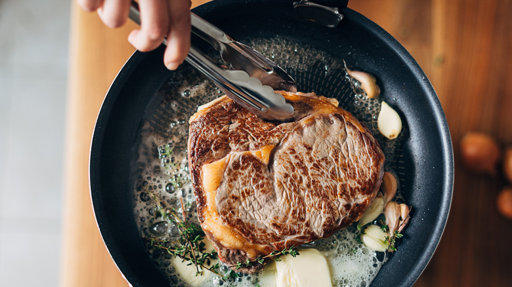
Estimate the camera's range to the seared steak located at (279, 175).
A: 12.5 centimetres
B: 36.1 centimetres
C: 21.3 centimetres
D: 61.2 centimetres
B
What's the depth of the blurred brown onion located at (480, 153) in this frame?
A: 21.7 centimetres
B: 72.9 centimetres
C: 39.7 centimetres
C
how far apart the seared steak located at (279, 175) and the blurred brown onion located at (480, 153)
A: 29.5 centimetres
B: 10.4 centimetres
C: 17.5 centimetres
D: 49.8 centimetres
C
Checking: how far is the peeled garlic clove located at (365, 82) from my camera right now?
A: 40.2 centimetres
B: 27.3 centimetres
C: 59.4 centimetres
D: 87.7 centimetres
A
